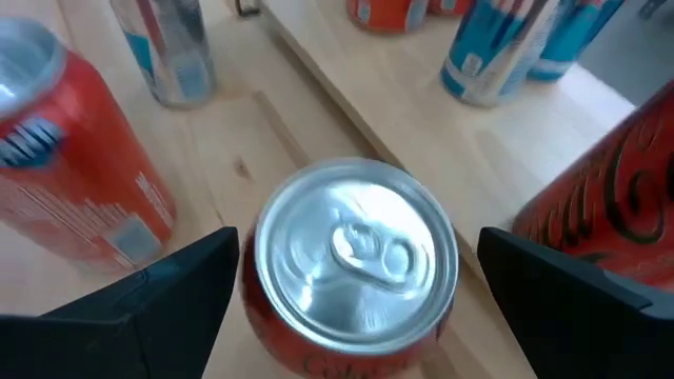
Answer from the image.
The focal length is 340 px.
[request] Relative to the gripper's current aim, how far over and up or down is the red can near (85, 198) (inches)? Just the number. Use signs: + is right and down.
[reply] [-4.4, -0.1]
[request] If the hand keeps moving straight where it points, how far until the fingertips are level with the blue-tabbed can near (507, 25) (inches)? Just the number.
[reply] 4.4
[request] From the jaws, how far left or right is the blue-tabbed can near (507, 25) (inches)? Just the number. Positive means right.
[reply] +3.3
[request] How far away along the pointing direction is the red can near (85, 198) from the gripper fingertips (inches)? Just the number.
[reply] 1.2
